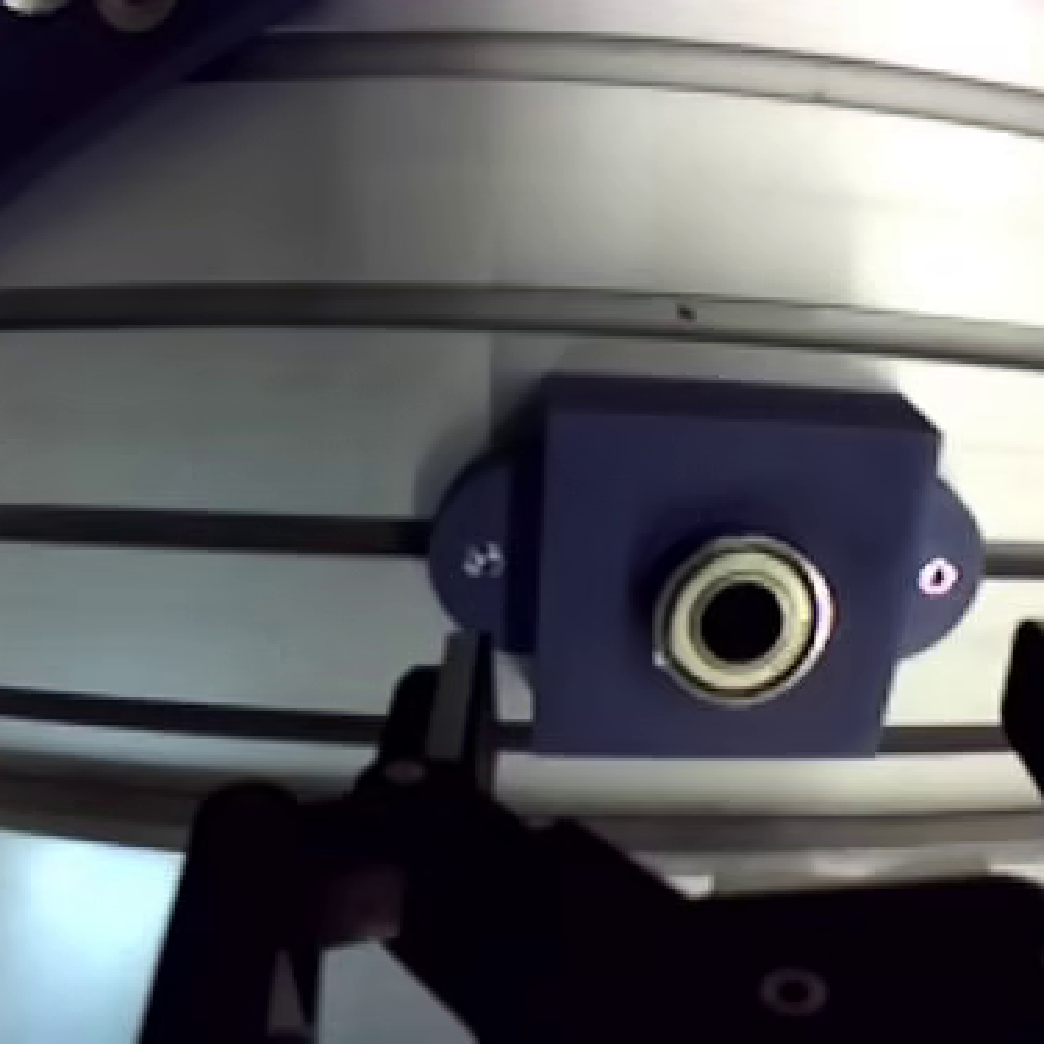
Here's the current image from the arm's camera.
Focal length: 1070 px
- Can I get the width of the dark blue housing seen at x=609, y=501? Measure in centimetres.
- 7.7 centimetres
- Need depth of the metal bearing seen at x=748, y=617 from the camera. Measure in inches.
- 7.9 inches
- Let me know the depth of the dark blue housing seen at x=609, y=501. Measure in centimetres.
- 19.5 centimetres
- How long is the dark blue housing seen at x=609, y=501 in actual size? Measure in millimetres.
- 118 millimetres
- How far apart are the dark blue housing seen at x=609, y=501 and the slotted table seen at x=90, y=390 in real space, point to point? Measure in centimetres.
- 11.2 centimetres
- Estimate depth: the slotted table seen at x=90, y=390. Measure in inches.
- 8.2 inches
